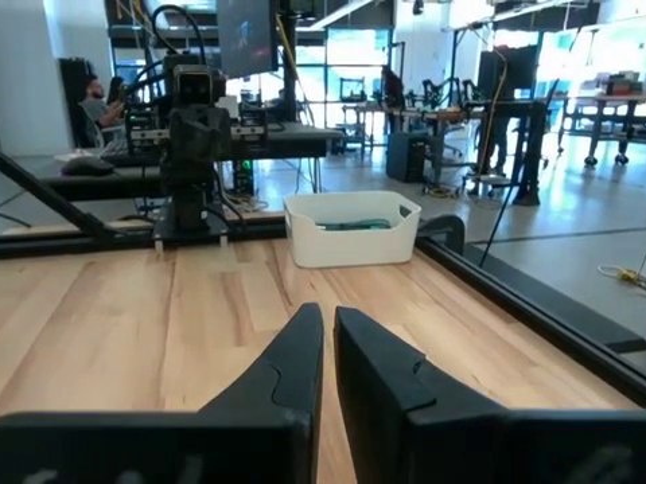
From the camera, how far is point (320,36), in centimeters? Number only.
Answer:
492.8
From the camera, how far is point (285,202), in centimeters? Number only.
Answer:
71.3
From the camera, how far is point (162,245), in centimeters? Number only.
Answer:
69.3
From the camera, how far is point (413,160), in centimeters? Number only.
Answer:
474.6
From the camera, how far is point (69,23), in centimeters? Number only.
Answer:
481.3
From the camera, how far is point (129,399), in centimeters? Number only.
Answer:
36.2
